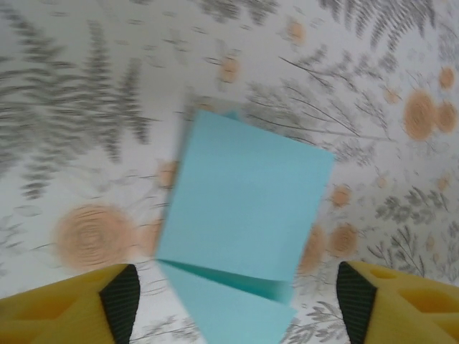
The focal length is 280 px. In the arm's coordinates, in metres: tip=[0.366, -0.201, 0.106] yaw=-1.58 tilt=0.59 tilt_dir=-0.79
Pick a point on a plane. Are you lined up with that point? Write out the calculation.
Plane: at (243, 208)
Where the gripper would land: (176, 223)
Gap right in the picture ≈ 0.041 m
Gap up in the picture ≈ 0.008 m
Picture right, in the arm's axes = (cos(yaw), sin(yaw)) = (cos(-1.58), sin(-1.58)) = (-0.009, -1.000)
Picture up, in the arm's axes = (-sin(yaw), cos(yaw)) = (1.000, -0.009)
Move = gap right × picture right + gap up × picture up = 0.041 × (-0.009, -1.000) + 0.008 × (1.000, -0.009) = (0.008, -0.041) m
New position = tip + move = (0.366, -0.201) + (0.008, -0.041) = (0.374, -0.242) m
Distance to move = √(0.008² + (-0.041)²) = 0.042 m
Lined up (within 0.02 m)? 0.042 ≥ 0.02, so no
